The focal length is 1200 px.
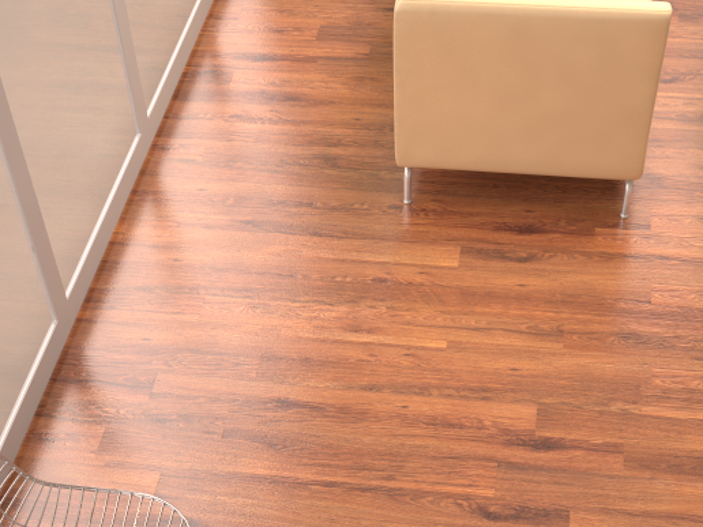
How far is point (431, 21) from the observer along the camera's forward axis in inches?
157

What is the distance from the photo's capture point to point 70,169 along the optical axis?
13.1 feet

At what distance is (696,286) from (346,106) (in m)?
1.63

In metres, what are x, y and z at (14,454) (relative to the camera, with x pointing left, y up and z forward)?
(1.02, -0.57, 3.59)

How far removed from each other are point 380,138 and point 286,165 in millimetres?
391

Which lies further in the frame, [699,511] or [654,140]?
[654,140]

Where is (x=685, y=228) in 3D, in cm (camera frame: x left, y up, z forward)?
(-118, 12, 431)

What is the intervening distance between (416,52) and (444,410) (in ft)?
3.90

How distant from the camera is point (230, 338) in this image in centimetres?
398

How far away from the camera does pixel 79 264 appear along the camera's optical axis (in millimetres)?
4091

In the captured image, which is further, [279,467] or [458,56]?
[458,56]

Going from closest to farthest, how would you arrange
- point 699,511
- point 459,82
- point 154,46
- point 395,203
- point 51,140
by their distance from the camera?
1. point 699,511
2. point 51,140
3. point 459,82
4. point 395,203
5. point 154,46

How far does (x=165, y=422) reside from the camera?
12.2ft

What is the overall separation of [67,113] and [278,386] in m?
1.09

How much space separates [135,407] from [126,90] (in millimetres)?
1293

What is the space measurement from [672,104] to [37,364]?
8.79ft

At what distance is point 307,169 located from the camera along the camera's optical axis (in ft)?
15.3

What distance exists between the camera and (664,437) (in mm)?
3583

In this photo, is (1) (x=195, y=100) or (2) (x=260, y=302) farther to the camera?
(1) (x=195, y=100)

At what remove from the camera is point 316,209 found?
4.47 metres

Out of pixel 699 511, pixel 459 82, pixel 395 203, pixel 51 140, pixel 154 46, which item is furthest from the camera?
pixel 154 46

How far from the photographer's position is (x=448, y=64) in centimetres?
407

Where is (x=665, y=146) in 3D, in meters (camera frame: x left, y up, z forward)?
(-1.19, 0.44, 4.67)
